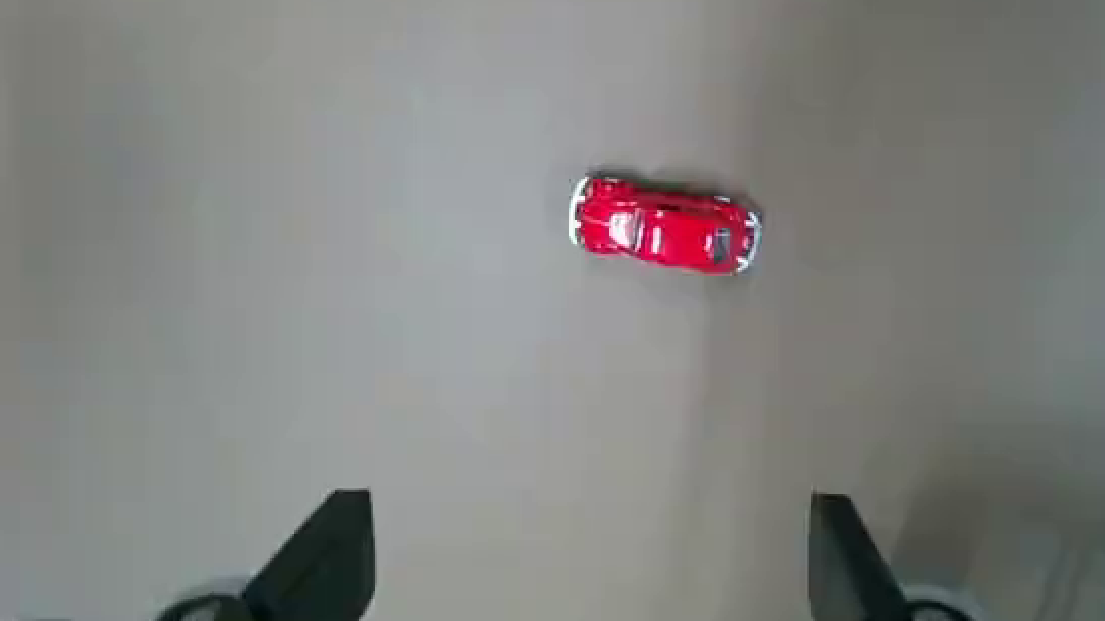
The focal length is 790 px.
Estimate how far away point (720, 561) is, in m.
0.561
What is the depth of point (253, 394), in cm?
53.7
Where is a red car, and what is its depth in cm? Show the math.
Position in the image: (694, 232)
Endpoints: (570, 211), (759, 242)
Apparent span = √((759 - 570)² + (242 - 211)²) = 192 px
True span ≈ 11.9 cm
Depth = focal length · true span / apparent span = 790 · 11.9 / 192 = 49.0 cm
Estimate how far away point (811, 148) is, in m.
0.474
